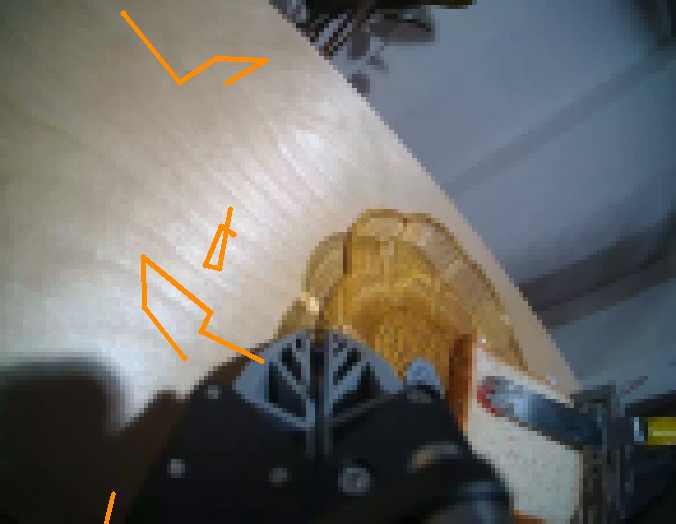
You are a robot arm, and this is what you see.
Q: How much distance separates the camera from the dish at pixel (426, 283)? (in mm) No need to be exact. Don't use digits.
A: one hundred ninety-nine millimetres
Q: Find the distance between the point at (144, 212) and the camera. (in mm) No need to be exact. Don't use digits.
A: one hundred eight millimetres
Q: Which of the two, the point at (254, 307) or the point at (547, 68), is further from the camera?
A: the point at (547, 68)
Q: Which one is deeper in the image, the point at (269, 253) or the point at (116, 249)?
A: the point at (269, 253)
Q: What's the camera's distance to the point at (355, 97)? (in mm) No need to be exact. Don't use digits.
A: three hundred three millimetres
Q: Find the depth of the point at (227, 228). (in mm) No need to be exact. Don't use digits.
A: one hundred thirty-two millimetres
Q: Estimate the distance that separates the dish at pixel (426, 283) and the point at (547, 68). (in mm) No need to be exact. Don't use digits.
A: one thousand five hundred seventy-six millimetres
